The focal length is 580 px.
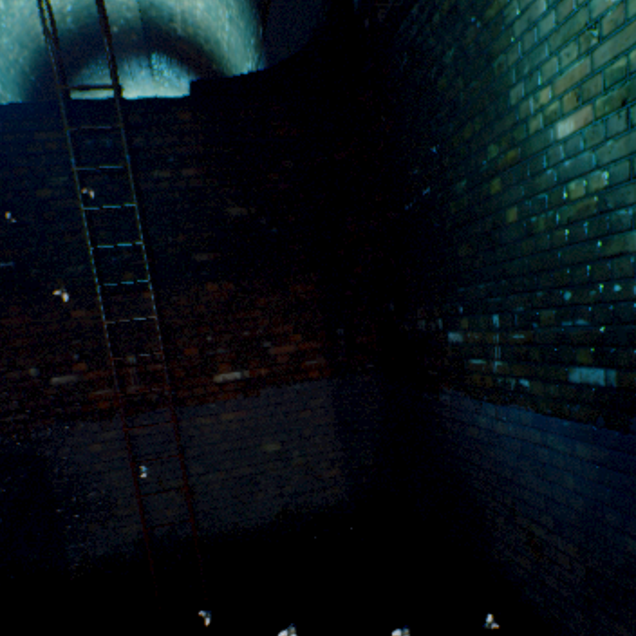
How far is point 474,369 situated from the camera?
3.81 m

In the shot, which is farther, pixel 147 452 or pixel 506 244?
pixel 147 452

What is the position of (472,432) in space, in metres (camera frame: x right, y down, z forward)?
(1.08, 0.82, 3.91)

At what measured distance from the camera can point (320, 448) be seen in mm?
5715

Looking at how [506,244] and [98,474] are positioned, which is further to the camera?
[98,474]

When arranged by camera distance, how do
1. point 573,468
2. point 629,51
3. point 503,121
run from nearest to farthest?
point 629,51, point 573,468, point 503,121

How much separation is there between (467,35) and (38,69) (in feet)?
41.8

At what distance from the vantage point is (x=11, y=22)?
11.9 metres

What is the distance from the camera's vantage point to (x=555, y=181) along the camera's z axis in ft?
9.27

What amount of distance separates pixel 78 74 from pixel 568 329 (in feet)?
51.7

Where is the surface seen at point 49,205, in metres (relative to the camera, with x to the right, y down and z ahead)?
(-2.30, -0.90, 5.35)

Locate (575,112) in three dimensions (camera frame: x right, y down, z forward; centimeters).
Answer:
(113, -86, 266)

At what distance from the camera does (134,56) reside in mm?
15702

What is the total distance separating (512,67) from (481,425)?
6.76 feet

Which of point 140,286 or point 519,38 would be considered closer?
point 519,38

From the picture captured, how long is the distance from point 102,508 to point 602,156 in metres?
4.93

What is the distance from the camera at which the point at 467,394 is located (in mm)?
3948

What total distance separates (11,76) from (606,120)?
12717mm

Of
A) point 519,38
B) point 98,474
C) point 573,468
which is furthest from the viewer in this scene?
point 98,474

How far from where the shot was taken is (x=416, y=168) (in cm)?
448

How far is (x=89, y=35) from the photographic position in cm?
1450

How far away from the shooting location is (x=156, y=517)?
5.40 meters

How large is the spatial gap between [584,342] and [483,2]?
6.30 feet
